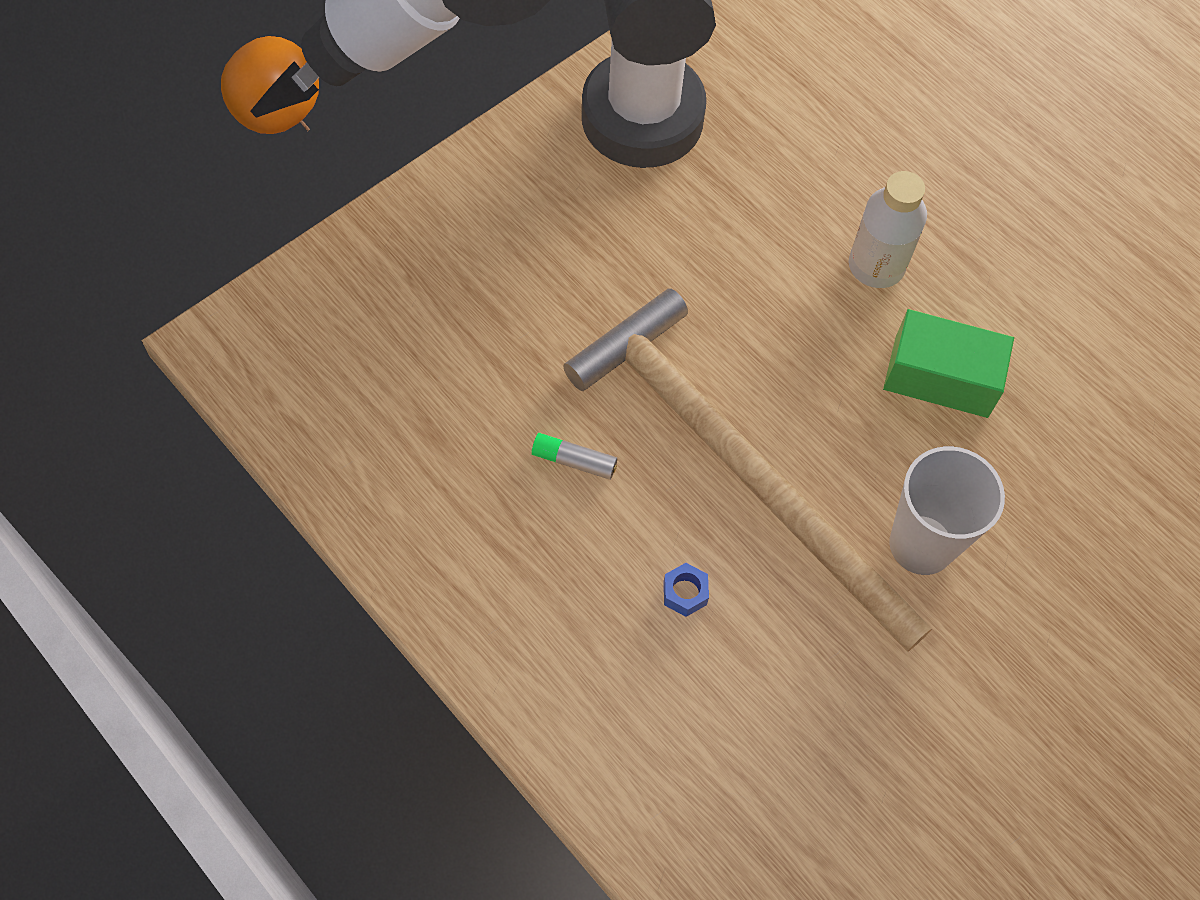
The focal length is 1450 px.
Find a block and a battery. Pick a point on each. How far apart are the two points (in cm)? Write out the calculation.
Block: pixel (949, 363), depth: about 112.8 cm
Battery: pixel (574, 456), depth: about 111.6 cm
Difference across the image: about 30.1 cm
Depth difference = 112.8 - 111.6 = 1.2 cm
Distance = sqrt(difference across the image^2 + depth difference^2) = sqrt(30.1^2 + 1.2^2) = 30.1 cm
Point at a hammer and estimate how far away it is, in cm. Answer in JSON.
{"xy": [741, 457], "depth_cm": 111.2}
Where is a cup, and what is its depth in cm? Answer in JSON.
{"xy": [947, 505], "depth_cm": 109.4}
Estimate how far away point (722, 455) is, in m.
1.121
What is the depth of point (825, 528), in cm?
108.8
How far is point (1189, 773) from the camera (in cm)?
104.2
